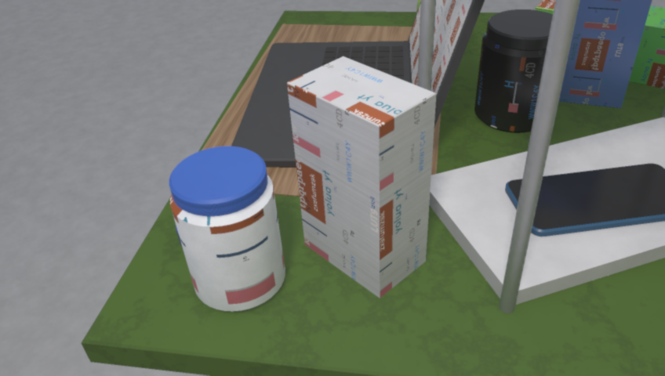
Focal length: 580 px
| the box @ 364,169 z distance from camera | 0.407 m |
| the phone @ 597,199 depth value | 0.520 m |
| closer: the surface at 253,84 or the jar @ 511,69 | the jar @ 511,69 |
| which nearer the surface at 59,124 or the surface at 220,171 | the surface at 220,171 |
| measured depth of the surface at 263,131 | 0.666 m |
